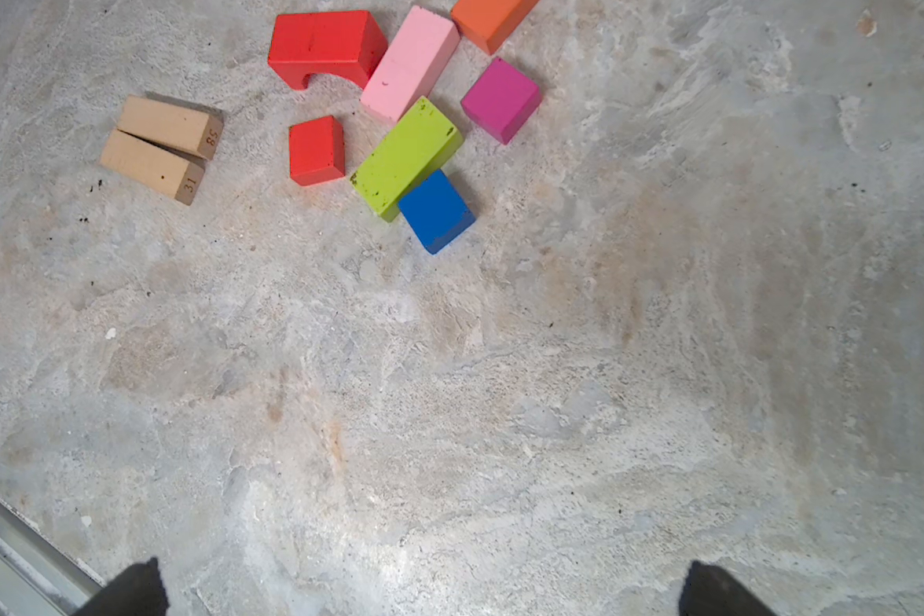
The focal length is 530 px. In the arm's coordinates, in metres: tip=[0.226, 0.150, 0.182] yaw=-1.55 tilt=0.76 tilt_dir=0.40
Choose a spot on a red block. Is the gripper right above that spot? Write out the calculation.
Red block: at (323, 43)
Going straight down, the gripper lands at: (531, 487)
Error right in the image ≈ -0.102 m
Error up in the image ≈ 0.226 m
Image right, in the arm's axes = (cos(yaw), sin(yaw)) = (cos(-1.55), sin(-1.55)) = (0.021, -1.000)
Image up, in the arm's axes = (-sin(yaw), cos(yaw)) = (1.000, 0.021)
Move = error right × image right + error up × image up = -0.102 × (0.021, -1.000) + 0.226 × (1.000, 0.021) = (0.224, 0.107) m
New position = tip + move = (0.226, 0.150) + (0.224, 0.107) = (0.450, 0.257) m
Distance to move = √(0.224² + 0.107²) = 0.248 m
Lined up (within 0.02 m)? 0.248 ≥ 0.02, so no
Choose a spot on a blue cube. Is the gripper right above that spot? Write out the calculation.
Blue cube: at (433, 207)
Going straight down, the gripper lands at: (531, 487)
Error right in the image ≈ -0.042 m
Error up in the image ≈ 0.131 m
Image right, in the arm's axes = (cos(yaw), sin(yaw)) = (cos(-1.55), sin(-1.55)) = (0.021, -1.000)
Image up, in the arm's axes = (-sin(yaw), cos(yaw)) = (1.000, 0.021)
Move = error right × image right + error up × image up = -0.042 × (0.021, -1.000) + 0.131 × (1.000, 0.021) = (0.130, 0.045) m
New position = tip + move = (0.226, 0.150) + (0.130, 0.045) = (0.356, 0.195) m
Distance to move = √(0.130² + 0.045²) = 0.138 m
Lined up (within 0.02 m)? 0.138 ≥ 0.02, so no
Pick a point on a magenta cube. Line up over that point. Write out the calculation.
Magenta cube: at (501, 102)
Going straight down, the gripper lands at: (531, 487)
Error right in the image ≈ -0.004 m
Error up in the image ≈ 0.180 m
Image right, in the arm's axes = (cos(yaw), sin(yaw)) = (cos(-1.55), sin(-1.55)) = (0.021, -1.000)
Image up, in the arm's axes = (-sin(yaw), cos(yaw)) = (1.000, 0.021)
Move = error right × image right + error up × image up = -0.004 × (0.021, -1.000) + 0.180 × (1.000, 0.021) = (0.180, 0.008) m
New position = tip + move = (0.226, 0.150) + (0.180, 0.008) = (0.406, 0.158) m
Distance to move = √(0.180² + 0.008²) = 0.180 m
Lined up before the move (within 0.02 m)? 0.180 ≥ 0.02, so no
